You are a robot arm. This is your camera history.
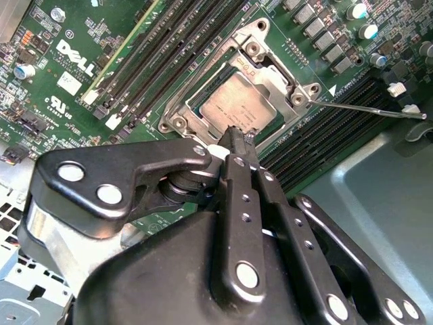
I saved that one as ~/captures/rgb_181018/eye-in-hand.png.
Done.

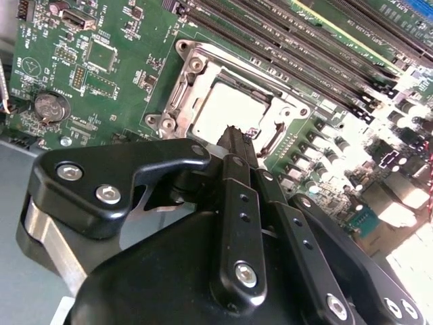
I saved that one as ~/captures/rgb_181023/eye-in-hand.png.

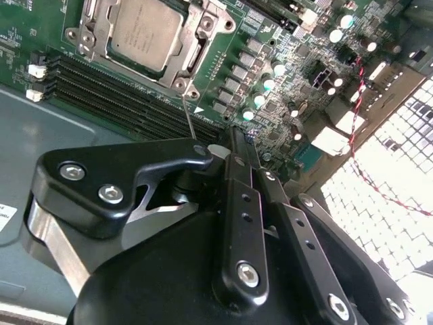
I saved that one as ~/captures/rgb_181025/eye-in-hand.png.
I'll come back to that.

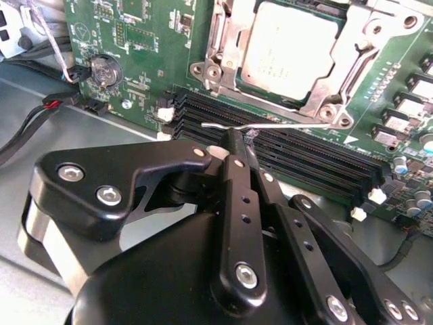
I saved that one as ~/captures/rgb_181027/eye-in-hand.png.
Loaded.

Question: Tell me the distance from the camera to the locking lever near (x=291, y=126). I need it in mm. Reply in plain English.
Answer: The locking lever near (x=291, y=126) sits about 167 mm away.

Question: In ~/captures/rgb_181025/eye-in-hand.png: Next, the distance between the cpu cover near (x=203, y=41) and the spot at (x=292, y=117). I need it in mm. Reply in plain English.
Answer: The distance is about 91 mm.

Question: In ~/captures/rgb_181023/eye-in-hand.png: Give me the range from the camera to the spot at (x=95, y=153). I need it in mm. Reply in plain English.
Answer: 82 mm from the camera.

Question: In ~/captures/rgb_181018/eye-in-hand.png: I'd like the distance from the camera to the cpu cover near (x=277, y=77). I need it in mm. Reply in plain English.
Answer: It's roughly 167 mm from the lens.

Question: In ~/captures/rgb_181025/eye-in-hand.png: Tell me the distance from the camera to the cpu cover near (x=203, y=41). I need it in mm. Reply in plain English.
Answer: Close to 183 mm.

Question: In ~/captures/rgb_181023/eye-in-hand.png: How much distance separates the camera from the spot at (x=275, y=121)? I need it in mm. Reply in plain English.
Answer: I'd say 192 mm.

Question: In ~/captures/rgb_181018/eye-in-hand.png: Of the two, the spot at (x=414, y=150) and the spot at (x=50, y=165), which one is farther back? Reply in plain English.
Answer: My answer is the spot at (x=414, y=150).

